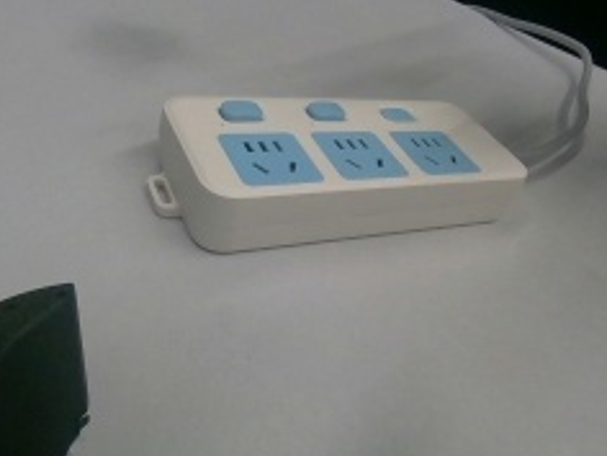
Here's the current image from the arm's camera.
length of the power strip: 171 mm
